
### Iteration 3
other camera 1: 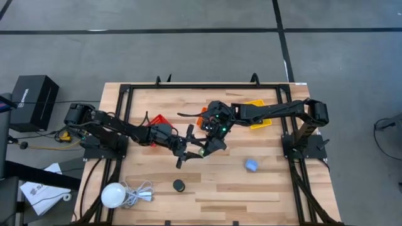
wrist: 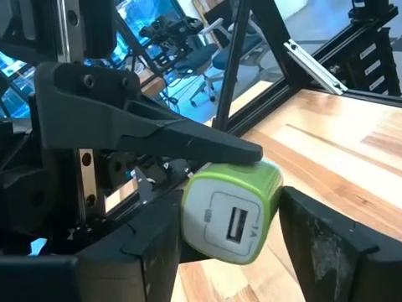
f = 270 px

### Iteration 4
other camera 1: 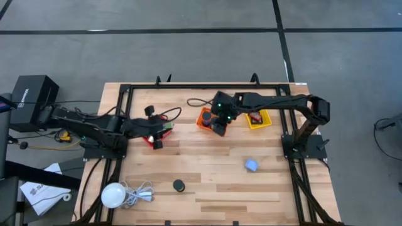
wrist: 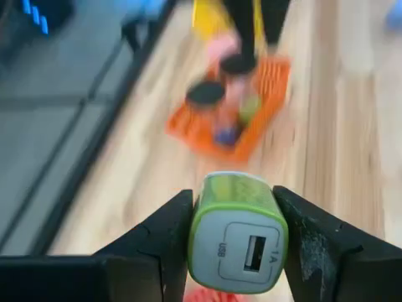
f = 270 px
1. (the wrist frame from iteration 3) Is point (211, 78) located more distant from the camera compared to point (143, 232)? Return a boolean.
True
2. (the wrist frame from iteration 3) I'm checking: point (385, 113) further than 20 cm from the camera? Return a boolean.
True
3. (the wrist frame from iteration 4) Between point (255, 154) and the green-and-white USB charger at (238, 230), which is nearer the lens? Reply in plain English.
Out of the green-and-white USB charger at (238, 230) and point (255, 154), closest to the camera is the green-and-white USB charger at (238, 230).
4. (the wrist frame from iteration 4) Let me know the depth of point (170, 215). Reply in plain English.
Point (170, 215) lies at roughly 7.9 cm from the camera.
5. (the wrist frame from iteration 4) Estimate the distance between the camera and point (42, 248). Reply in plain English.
The camera is separated from point (42, 248) by 37.6 cm.
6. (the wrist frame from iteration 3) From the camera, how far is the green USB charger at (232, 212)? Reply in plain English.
Along the camera's viewing axis, the green USB charger at (232, 212) is 8.6 cm out.
